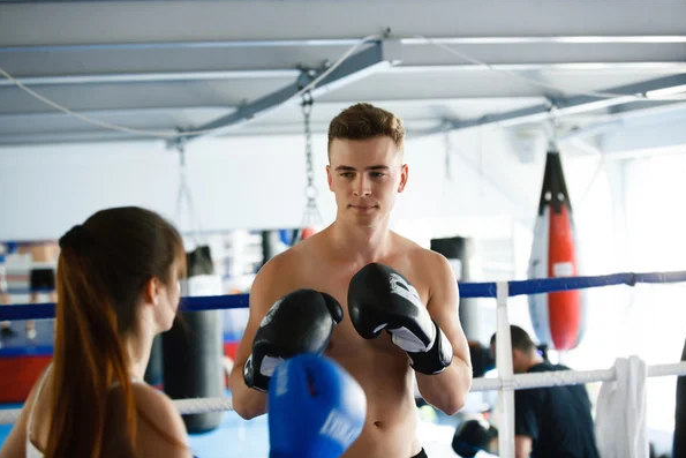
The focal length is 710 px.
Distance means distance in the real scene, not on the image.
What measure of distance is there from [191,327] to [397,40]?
9.95 feet

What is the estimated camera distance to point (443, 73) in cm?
478

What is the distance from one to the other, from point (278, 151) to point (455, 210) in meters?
2.14

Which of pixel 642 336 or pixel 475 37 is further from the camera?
pixel 642 336

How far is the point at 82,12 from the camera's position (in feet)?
9.04

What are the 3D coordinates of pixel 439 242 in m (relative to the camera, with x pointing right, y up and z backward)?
(0.82, -0.12, -6.02)

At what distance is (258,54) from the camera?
3.48 meters

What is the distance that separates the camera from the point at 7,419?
5.84ft

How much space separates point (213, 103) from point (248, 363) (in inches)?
133

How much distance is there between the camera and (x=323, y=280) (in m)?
1.59

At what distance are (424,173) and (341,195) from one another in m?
6.67

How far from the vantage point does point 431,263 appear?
5.38 feet

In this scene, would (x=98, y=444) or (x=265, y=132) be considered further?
(x=265, y=132)

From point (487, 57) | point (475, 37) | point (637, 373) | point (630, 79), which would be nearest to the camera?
point (637, 373)

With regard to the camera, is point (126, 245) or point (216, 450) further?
point (216, 450)

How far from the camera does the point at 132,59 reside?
3.38 m

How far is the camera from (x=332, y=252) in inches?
64.0

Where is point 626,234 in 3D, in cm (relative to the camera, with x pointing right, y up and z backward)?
(324, -7, -813)

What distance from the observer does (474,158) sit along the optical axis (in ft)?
27.1

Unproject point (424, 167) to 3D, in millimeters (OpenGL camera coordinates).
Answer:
(932, 695, -8092)

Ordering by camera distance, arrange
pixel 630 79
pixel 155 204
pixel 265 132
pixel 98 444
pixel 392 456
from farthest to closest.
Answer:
pixel 155 204, pixel 265 132, pixel 630 79, pixel 392 456, pixel 98 444

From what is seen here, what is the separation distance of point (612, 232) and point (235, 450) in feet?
16.7

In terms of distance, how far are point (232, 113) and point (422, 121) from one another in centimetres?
214
